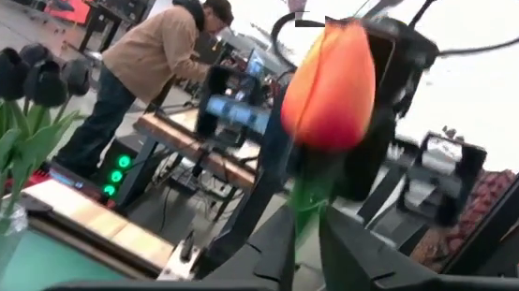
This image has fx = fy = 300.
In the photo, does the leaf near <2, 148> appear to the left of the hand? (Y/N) Y
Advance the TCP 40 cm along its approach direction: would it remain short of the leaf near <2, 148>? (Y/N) N
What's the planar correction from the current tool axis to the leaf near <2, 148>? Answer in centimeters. Left: 29.6 cm, then down: 3.0 cm
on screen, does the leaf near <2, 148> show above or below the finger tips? Above
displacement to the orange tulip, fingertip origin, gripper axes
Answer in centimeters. Right: 0.7 cm, then up: 4.1 cm, then forward: 1.6 cm
